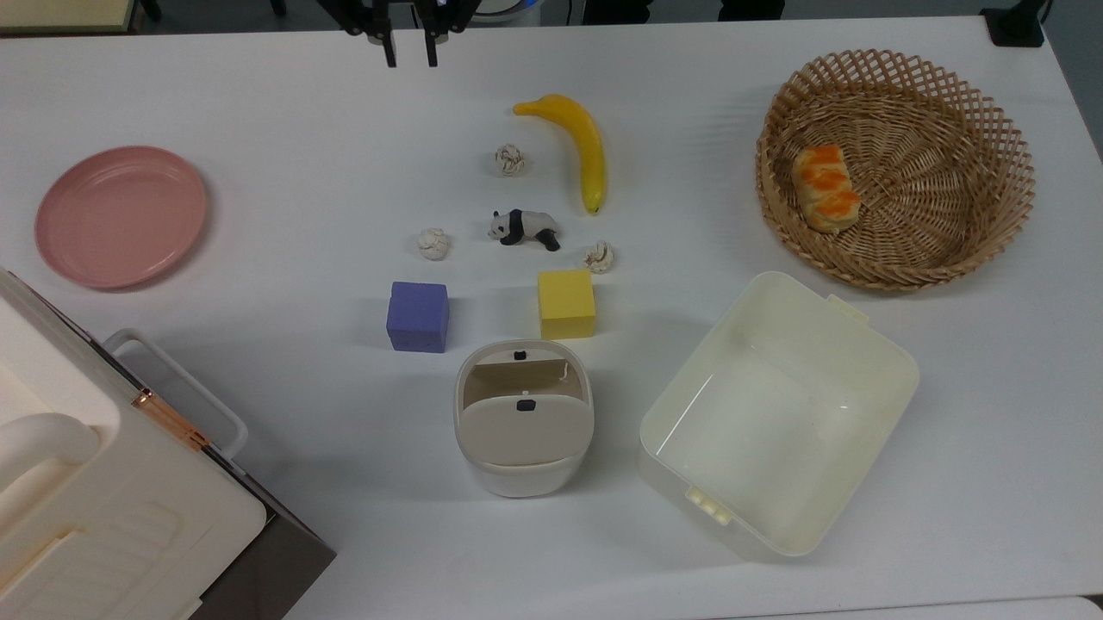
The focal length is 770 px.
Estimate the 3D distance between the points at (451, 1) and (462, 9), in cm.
2.5
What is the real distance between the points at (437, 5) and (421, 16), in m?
0.030
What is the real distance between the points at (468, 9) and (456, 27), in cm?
2.1
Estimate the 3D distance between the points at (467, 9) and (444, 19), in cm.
2.7
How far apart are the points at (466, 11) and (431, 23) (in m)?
0.031
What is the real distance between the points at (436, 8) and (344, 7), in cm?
7.4
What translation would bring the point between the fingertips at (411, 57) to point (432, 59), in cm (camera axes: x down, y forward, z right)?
0.6, -1.1, 2.0
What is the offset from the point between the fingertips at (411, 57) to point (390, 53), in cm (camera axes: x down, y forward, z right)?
0.4, -2.2, -1.3
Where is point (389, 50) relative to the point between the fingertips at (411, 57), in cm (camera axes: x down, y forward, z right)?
0.2, -2.4, -1.4
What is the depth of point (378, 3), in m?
0.581
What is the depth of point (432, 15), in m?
0.595
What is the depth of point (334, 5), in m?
0.586
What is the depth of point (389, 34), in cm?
63.9
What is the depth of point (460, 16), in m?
0.607
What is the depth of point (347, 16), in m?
0.598
